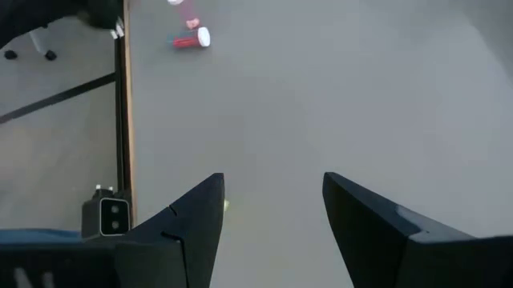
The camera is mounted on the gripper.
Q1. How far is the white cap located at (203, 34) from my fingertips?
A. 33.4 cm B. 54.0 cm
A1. A

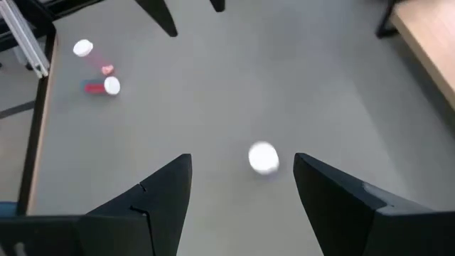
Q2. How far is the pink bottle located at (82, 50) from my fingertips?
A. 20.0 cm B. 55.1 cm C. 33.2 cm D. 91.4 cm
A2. C

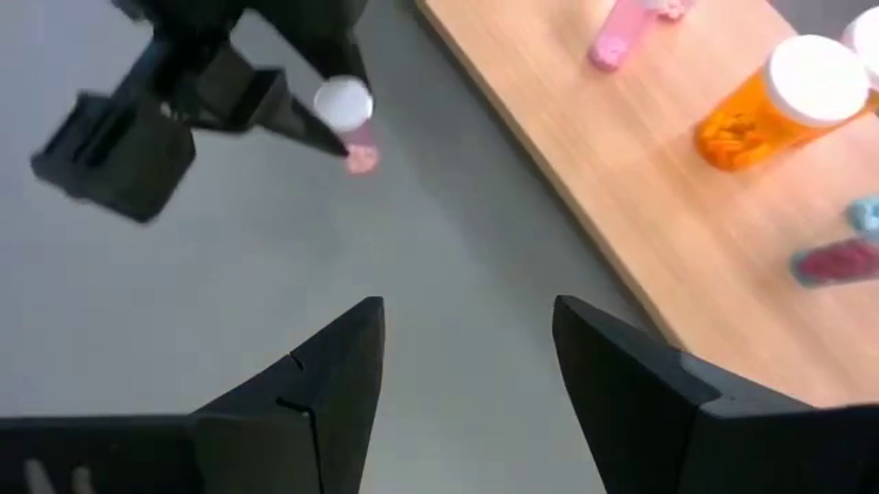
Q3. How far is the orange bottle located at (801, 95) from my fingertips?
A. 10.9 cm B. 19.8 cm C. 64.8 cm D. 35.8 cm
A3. B

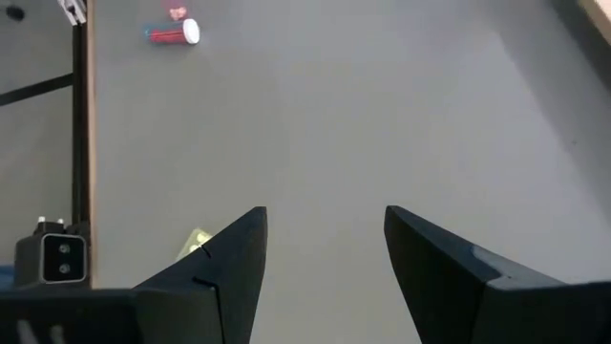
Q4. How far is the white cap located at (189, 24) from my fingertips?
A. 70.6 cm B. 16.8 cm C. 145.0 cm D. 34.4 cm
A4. D

